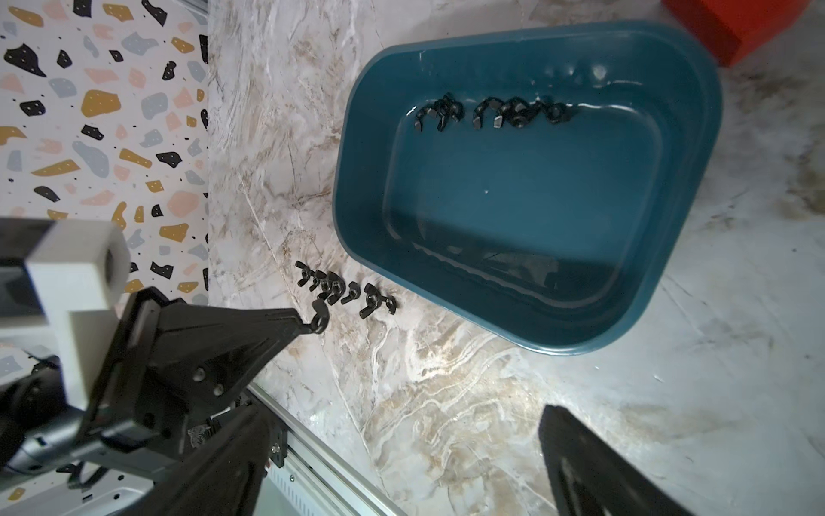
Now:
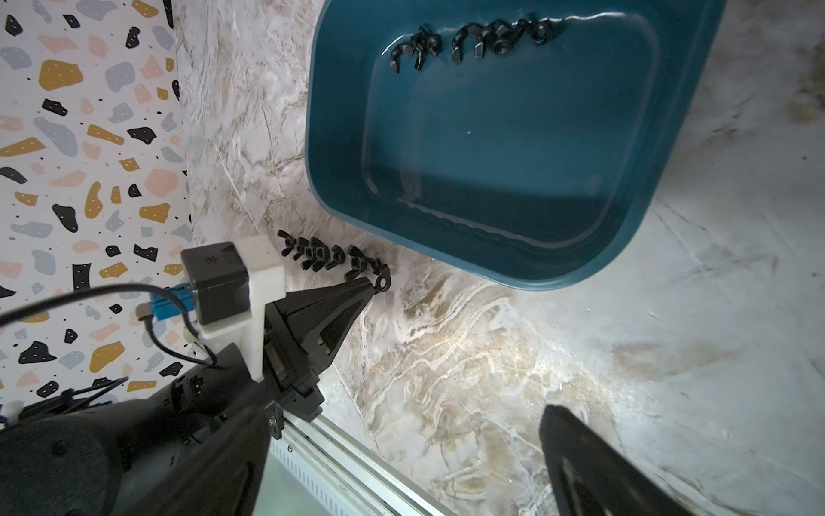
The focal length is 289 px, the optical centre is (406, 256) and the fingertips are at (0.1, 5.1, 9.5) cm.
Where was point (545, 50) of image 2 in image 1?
[559, 129]
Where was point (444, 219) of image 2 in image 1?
[459, 269]
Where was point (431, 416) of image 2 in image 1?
[439, 458]
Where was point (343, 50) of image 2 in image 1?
[373, 107]
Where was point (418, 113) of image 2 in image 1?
[439, 169]
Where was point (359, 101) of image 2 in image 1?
[384, 152]
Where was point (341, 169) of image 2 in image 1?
[364, 213]
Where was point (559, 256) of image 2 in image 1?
[569, 316]
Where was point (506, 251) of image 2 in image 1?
[517, 306]
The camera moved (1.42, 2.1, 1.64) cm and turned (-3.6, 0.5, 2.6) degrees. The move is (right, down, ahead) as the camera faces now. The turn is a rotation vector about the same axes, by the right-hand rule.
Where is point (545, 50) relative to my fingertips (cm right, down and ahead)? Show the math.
In image 1: (559, 129)
Lens distortion: small, but non-square pixels can throw off triangulation
Depth ≈ 18.8 cm
Right of the camera ≈ 9.1 cm
Down from the camera ≈ -12.5 cm
From the fingertips = (right, down, depth) - fingertips = (9.1, -12.5, 18.8) - (0.1, 5.1, 9.5) = (9.0, -17.6, 9.3) cm
Between the fingers? no
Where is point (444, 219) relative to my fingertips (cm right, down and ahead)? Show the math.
In image 1: (459, 269)
Lens distortion: small, but non-square pixels can throw off triangulation
Depth ≈ 24.0 cm
Right of the camera ≈ 3.1 cm
Down from the camera ≈ -2.8 cm
From the fingertips = (right, down, depth) - fingertips = (3.1, -2.8, 24.0) - (0.1, 5.1, 9.5) = (3.0, -7.9, 14.5) cm
Between the fingers? no
